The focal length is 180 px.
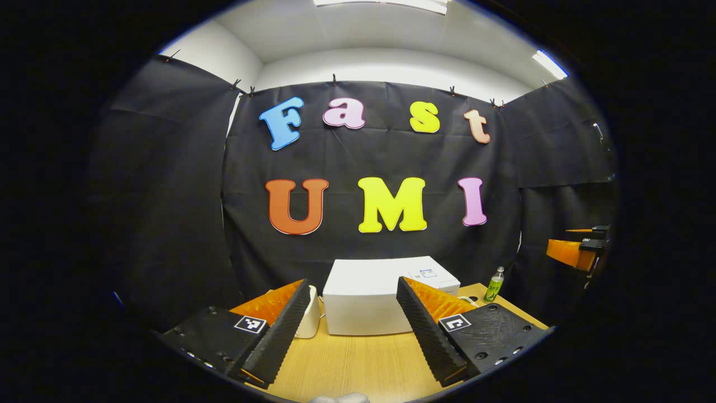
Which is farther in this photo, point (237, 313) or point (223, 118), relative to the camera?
point (223, 118)

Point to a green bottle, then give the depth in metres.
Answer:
[493,285], 0.486 metres

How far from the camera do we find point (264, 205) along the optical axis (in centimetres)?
77.2

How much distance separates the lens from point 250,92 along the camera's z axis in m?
0.770

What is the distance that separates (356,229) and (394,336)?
541 millimetres

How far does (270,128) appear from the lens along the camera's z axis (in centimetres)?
79.1

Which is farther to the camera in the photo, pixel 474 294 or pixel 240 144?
pixel 240 144

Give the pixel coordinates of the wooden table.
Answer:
(358, 364)

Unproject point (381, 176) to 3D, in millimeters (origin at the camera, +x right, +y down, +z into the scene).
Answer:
(118, -150, 829)

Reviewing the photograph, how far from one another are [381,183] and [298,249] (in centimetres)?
52.0

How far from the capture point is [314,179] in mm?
805

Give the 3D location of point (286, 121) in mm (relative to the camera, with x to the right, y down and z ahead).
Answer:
(-367, -496, 800)

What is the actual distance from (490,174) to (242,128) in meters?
1.427

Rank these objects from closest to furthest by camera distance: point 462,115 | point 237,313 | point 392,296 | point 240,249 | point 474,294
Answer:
point 237,313
point 392,296
point 474,294
point 240,249
point 462,115

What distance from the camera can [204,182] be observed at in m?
0.610

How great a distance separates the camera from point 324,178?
0.812 m

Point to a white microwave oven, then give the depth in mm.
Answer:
(369, 296), 398 mm

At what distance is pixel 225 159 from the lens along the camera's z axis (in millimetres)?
729

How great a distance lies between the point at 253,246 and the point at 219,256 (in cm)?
20.2

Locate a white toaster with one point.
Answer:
[309, 319]

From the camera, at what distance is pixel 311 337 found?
16.45 inches
